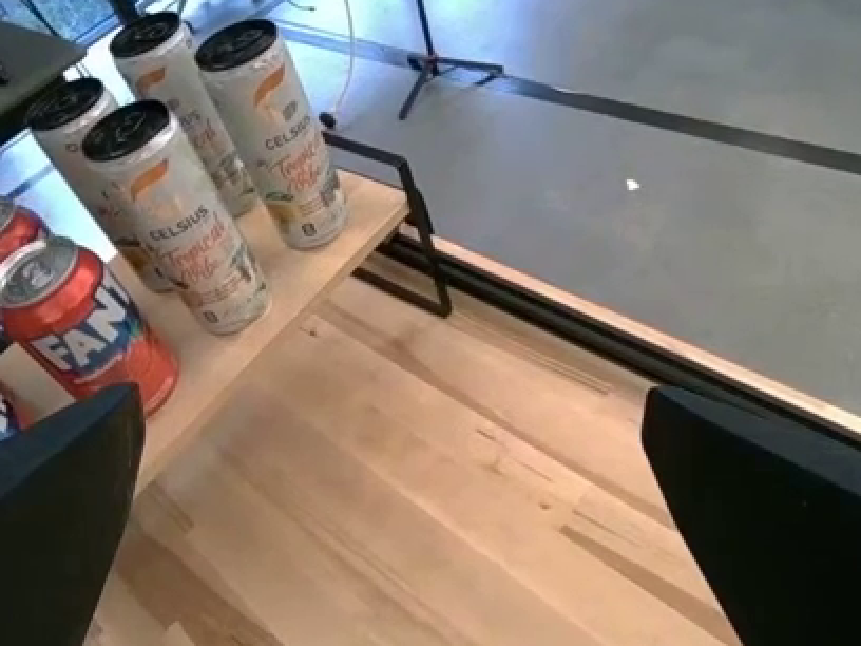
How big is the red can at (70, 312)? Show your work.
Real size ≈ 12.8 cm
Endpoints: (13, 255), (162, 405)
Apparent size = √((162 - 13)² + (405 - 255)²) = 211 px
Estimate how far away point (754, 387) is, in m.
0.475
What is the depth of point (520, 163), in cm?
205.2
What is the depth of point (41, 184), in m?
2.627
